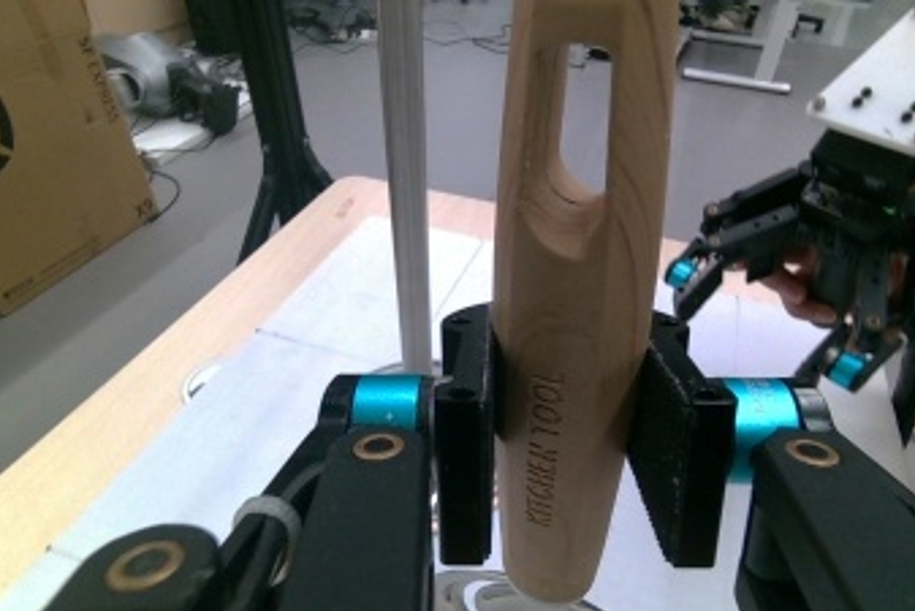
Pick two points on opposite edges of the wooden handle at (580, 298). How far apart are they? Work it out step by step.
Real size ~ 2.3 cm
Endpoints: (496, 292), (650, 304)
Size in the image = sqrt((650 - 496)**2 + (304 - 292)**2) = 154 px
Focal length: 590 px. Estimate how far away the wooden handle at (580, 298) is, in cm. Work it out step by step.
Distance = focal length * real size / size in the image = 590 * 2.3 / 154 = 8.8 cm
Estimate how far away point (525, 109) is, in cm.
7.9
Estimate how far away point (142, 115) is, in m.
2.08
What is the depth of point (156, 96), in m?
2.05
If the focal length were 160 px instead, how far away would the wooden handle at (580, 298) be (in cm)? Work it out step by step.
Distance = focal length * real size / size in the image = 160 * 2.3 / 154 = 2.4 cm
